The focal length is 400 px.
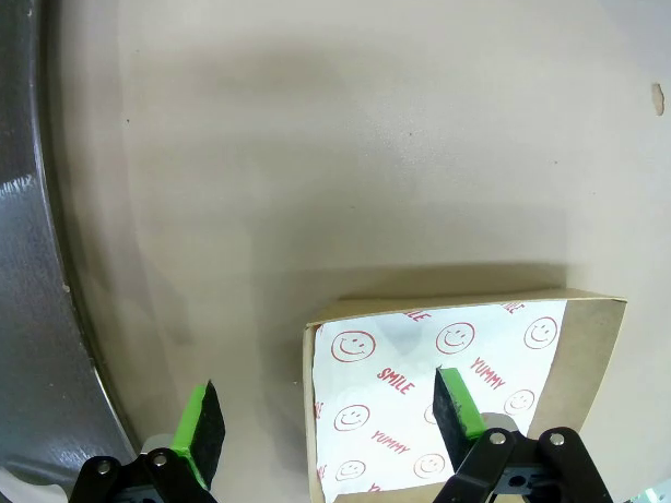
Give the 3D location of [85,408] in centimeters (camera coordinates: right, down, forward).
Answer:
(-13.4, 8.4, 17.2)

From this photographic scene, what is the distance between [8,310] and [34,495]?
0.613ft

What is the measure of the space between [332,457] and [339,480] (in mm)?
23

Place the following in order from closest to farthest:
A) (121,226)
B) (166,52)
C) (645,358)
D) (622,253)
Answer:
1. (166,52)
2. (121,226)
3. (622,253)
4. (645,358)

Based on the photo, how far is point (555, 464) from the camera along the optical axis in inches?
2.98

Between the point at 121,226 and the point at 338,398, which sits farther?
the point at 338,398

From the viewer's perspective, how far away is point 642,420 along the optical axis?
0.221 metres

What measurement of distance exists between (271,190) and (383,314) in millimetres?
63

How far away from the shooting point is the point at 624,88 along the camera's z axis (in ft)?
0.457

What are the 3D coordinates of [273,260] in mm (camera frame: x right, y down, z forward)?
(-24, 3, 155)

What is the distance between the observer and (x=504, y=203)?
0.504 ft

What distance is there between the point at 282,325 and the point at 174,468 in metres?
0.089

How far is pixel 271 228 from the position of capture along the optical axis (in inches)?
5.93

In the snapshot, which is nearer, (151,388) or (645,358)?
(151,388)

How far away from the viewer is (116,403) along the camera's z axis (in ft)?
0.569

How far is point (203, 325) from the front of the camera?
0.162m

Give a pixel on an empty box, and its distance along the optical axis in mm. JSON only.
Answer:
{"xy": [395, 361], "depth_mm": 166}

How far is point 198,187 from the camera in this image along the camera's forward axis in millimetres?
143
